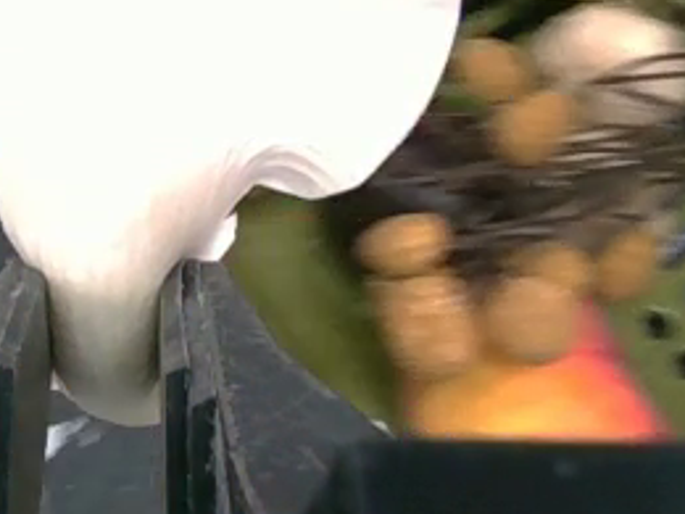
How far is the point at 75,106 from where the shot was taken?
136 mm

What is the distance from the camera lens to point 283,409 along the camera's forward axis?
0.305ft

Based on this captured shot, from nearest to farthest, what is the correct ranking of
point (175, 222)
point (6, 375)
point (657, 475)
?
point (657, 475) < point (6, 375) < point (175, 222)

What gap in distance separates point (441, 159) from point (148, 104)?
0.208 m

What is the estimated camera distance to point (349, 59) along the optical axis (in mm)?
145

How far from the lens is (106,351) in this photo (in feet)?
0.460

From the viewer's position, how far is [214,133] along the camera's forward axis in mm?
140

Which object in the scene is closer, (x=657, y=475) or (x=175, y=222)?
(x=657, y=475)

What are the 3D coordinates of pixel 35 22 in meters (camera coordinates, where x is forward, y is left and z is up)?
(0.136, 0.038, 0.029)

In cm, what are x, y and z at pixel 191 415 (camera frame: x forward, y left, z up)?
(9.4, 1.3, -1.3)

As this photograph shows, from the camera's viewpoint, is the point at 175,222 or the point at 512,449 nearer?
the point at 512,449

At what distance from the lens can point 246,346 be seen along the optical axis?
0.357 feet

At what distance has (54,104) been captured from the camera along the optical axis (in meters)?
0.136

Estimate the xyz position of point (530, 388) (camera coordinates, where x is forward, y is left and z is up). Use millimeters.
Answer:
(309, -47, -33)

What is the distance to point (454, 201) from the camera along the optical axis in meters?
0.329

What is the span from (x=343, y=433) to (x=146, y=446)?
338 millimetres

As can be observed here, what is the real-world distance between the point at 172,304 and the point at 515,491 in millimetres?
93

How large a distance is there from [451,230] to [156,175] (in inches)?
7.49

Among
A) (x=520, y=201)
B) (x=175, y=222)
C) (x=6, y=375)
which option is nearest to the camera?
(x=6, y=375)

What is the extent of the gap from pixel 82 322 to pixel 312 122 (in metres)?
0.038

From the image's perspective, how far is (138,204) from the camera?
0.137 meters

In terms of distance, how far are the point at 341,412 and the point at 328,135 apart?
0.200 feet

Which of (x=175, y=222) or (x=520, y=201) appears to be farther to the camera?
(x=520, y=201)
